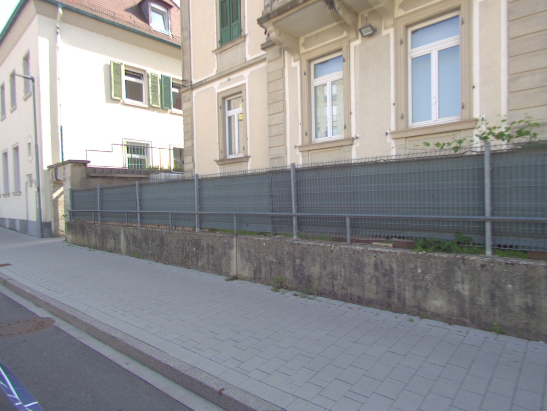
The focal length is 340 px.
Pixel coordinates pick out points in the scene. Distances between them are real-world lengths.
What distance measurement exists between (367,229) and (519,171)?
68.4 inches

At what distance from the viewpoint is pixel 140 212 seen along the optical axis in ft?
27.9

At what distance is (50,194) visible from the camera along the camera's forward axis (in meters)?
13.6

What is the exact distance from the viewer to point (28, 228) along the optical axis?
15.4m

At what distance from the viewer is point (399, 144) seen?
6853 millimetres

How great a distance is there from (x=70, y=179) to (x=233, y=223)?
8.80m

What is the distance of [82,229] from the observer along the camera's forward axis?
10817 mm

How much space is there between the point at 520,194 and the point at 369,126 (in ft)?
14.0

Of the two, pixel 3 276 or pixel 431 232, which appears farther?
pixel 3 276

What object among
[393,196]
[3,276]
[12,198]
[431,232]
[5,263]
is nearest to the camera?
[431,232]

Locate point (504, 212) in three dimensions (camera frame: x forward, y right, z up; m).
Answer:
(3.28, 2.22, -0.06)

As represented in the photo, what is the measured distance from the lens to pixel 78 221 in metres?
11.5

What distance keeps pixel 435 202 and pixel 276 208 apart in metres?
2.41

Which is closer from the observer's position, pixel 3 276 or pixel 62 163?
pixel 3 276

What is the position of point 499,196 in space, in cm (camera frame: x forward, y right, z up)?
(343, 228, 8)

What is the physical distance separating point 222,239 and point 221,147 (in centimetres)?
592

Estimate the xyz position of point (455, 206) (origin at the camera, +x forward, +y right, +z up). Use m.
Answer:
(3.71, 1.98, -0.01)

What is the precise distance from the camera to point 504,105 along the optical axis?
5653 millimetres

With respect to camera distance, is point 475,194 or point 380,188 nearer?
point 475,194

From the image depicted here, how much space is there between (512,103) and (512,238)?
3.29 metres

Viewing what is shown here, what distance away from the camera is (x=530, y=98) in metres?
5.44

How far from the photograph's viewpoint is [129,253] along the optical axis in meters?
8.64

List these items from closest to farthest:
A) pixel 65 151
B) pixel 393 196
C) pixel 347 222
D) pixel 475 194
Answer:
pixel 475 194 → pixel 393 196 → pixel 347 222 → pixel 65 151
